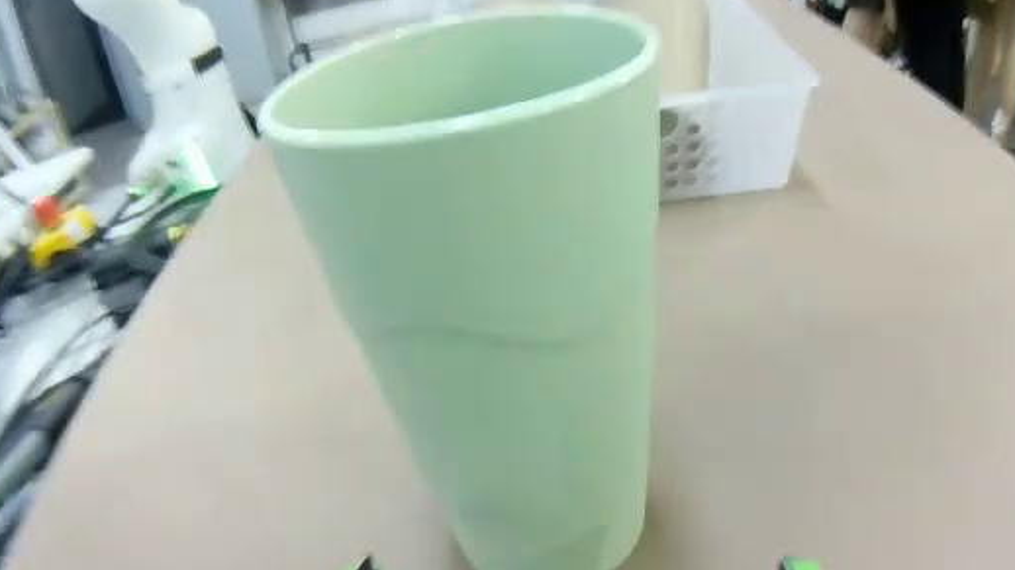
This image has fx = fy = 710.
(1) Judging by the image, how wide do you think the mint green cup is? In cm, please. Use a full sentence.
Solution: For the mint green cup, the width is 7.1 cm.
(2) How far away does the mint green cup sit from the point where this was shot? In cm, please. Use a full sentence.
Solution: The distance between the lens and the mint green cup is 11.3 cm.
